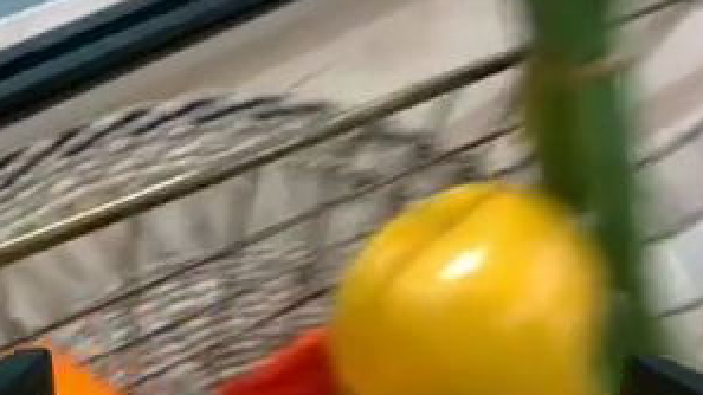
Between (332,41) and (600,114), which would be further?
(332,41)

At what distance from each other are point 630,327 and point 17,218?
207 millimetres

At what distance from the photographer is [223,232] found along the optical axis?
292 millimetres

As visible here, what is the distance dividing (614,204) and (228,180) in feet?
0.495

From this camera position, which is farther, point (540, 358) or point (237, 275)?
point (237, 275)

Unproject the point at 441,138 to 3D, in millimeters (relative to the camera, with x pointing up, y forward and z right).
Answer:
(25, 342, 38)

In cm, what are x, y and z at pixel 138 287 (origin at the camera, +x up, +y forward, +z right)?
(-3.3, 27.2, -7.8)

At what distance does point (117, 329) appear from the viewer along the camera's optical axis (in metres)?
0.264

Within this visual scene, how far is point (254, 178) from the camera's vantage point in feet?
1.005

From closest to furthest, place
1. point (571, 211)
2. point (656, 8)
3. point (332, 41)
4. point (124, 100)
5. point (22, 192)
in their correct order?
point (571, 211)
point (22, 192)
point (124, 100)
point (332, 41)
point (656, 8)

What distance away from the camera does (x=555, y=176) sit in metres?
0.207

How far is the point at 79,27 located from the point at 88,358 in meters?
0.136

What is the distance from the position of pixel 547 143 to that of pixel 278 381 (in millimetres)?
110

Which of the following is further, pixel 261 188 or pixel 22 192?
pixel 261 188

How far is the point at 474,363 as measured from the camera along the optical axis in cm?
18.2

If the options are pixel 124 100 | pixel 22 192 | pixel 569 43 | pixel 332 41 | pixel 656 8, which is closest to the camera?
pixel 569 43

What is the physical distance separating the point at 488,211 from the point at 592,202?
0.092 ft

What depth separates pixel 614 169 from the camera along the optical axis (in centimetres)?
19.9

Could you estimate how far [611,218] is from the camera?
207 mm

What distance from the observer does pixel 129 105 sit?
29.9 cm

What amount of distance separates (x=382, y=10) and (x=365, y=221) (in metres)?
0.107

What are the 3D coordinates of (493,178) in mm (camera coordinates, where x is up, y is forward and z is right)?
(8, 341, 61)

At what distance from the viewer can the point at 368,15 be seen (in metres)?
0.360
